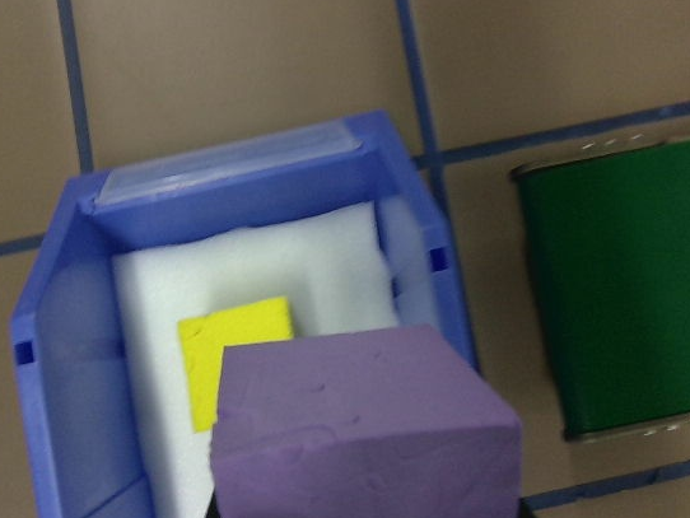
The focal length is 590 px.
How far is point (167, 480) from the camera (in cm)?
36.2
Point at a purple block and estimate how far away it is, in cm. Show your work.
Location: (364, 449)
Endpoints: (211, 456), (521, 456)
Apparent size = 521 - 211 = 310 px
True size: about 5.8 cm
Depth = focal length * true size / apparent size = 590 * 5.8 / 310 = 11.0 cm
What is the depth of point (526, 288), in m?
0.399
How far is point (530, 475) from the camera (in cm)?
38.9
